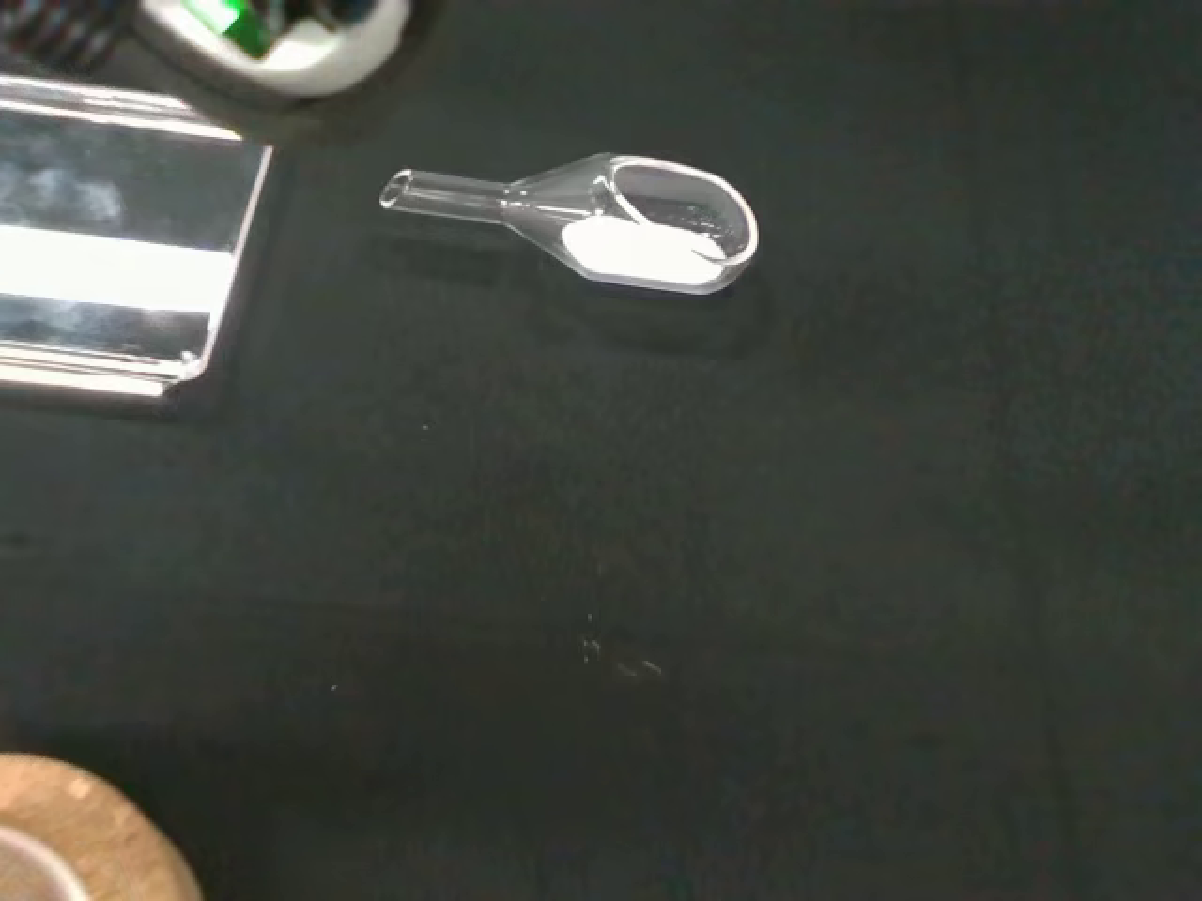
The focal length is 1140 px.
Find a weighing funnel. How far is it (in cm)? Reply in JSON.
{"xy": [628, 220], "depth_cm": 32.0}
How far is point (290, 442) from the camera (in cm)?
29.3
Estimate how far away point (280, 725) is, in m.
0.26
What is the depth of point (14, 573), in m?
0.27
